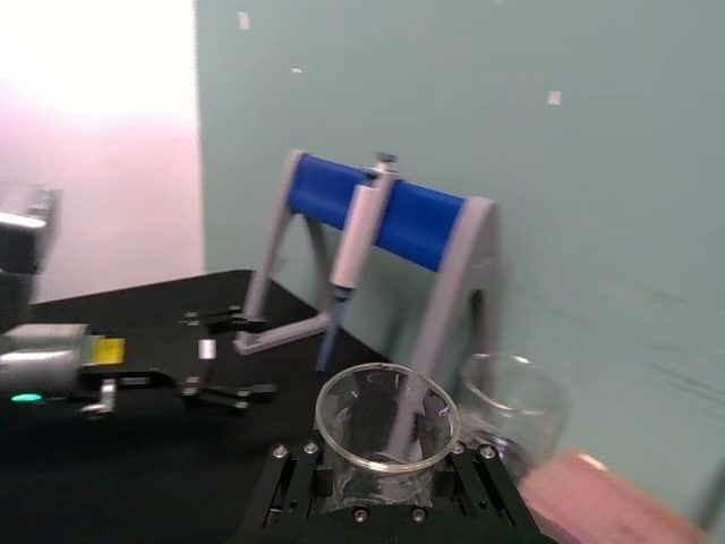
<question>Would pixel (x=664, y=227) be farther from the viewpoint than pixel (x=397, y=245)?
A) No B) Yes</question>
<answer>A) No</answer>
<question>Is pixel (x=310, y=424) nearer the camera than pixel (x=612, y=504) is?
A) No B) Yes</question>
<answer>A) No</answer>
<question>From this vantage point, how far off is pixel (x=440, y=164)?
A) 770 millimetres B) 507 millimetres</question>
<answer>B) 507 millimetres</answer>
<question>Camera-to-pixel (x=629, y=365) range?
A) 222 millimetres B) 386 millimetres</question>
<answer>B) 386 millimetres</answer>
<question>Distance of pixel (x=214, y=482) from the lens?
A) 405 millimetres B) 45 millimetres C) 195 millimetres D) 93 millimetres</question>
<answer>A) 405 millimetres</answer>
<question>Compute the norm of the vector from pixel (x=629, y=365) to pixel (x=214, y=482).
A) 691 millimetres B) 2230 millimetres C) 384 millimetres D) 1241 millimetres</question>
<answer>C) 384 millimetres</answer>
